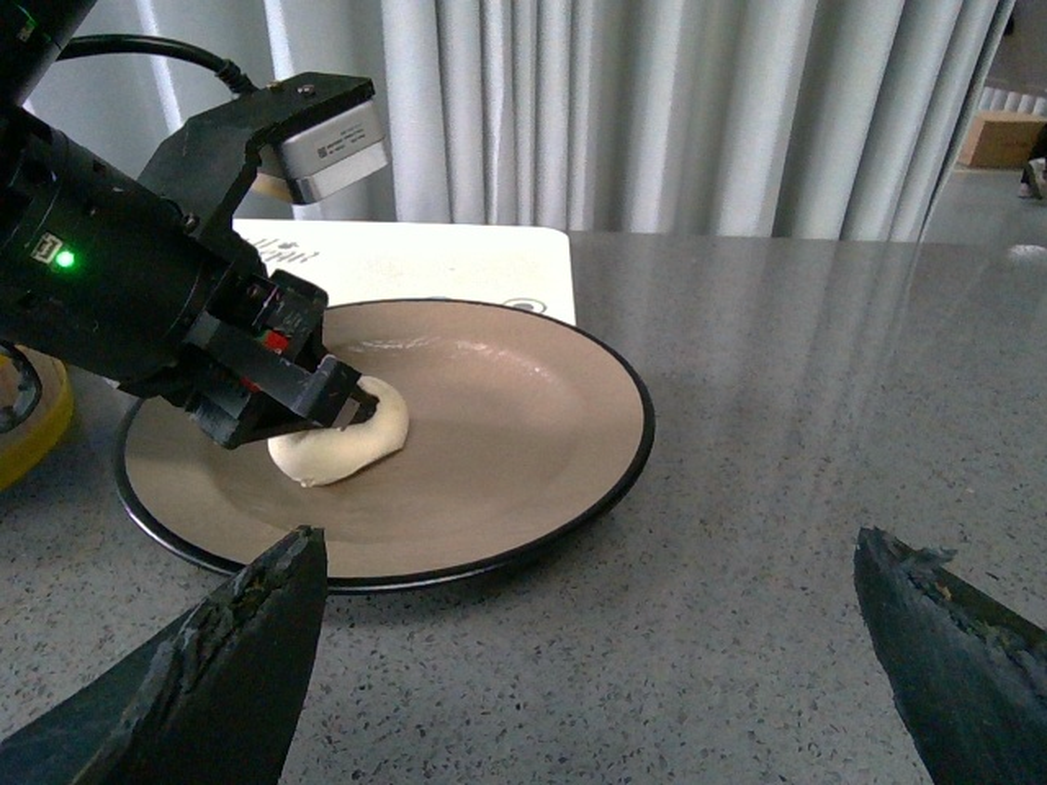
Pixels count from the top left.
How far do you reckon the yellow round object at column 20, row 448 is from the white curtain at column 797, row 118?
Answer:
Approximately 70.2 cm
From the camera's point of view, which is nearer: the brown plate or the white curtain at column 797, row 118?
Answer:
The brown plate
